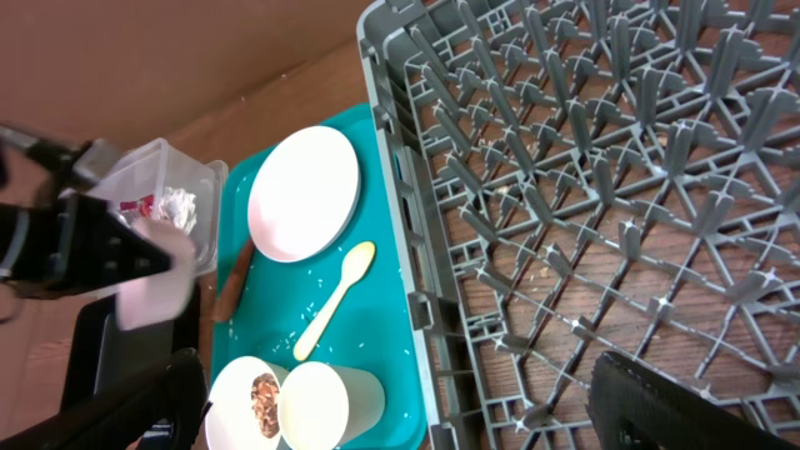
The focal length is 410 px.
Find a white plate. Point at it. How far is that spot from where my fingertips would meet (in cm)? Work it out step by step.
Where the fingertips would meet: at (395, 372), depth: about 9.5 cm
White plate: at (306, 185), depth: about 54.6 cm
Ahead = object depth - fingertip depth = 54.6 - 9.5 = 45.1 cm
Right of the fingertips: about -12.0 cm
Down from the fingertips: about -8.5 cm
Straight-line distance = sqrt(ahead^2 + right^2 + down^2) = sqrt(45.1^2 + (-12.0)^2 + (-8.5)^2) = 47.4 cm
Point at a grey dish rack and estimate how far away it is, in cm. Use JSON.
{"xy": [645, 79], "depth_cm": 29.6}
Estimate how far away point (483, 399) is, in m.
0.35
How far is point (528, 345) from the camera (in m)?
0.34
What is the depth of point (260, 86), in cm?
68.4
